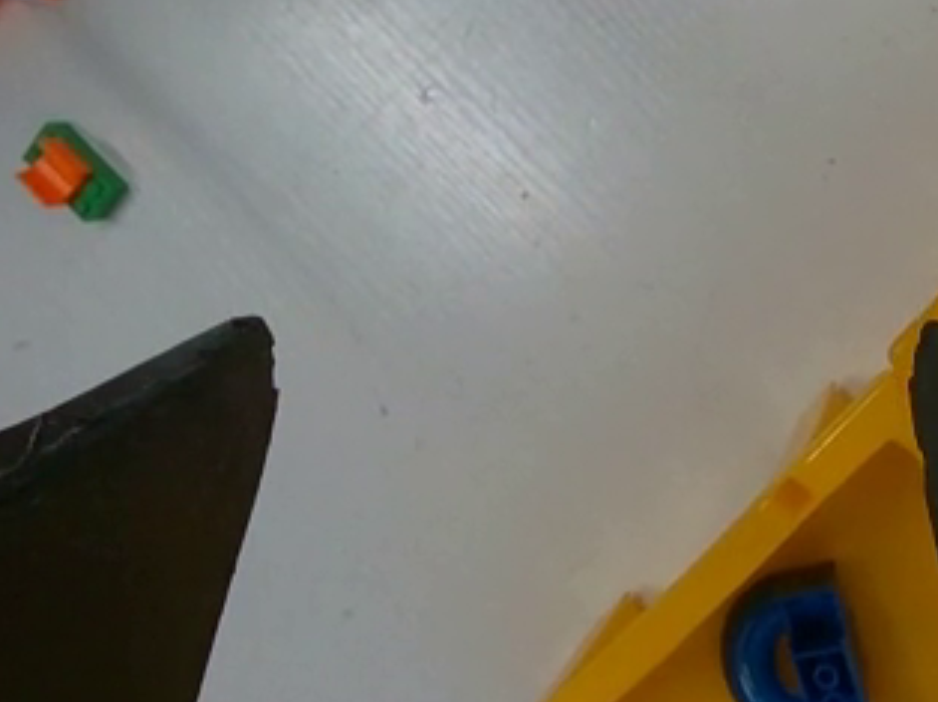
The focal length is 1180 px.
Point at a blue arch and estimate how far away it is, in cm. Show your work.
Location: (802, 664)
Opposite edges: (730, 689), (855, 659)
Apparent size = √((855 - 730)² + (689 - 659)²) = 129 px
True size ≈ 3.6 cm
Depth = focal length × true size / apparent size = 1180 × 3.6 / 129 = 32.9 cm
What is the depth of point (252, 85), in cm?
36.7
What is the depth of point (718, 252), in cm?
33.2
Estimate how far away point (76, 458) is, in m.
0.098
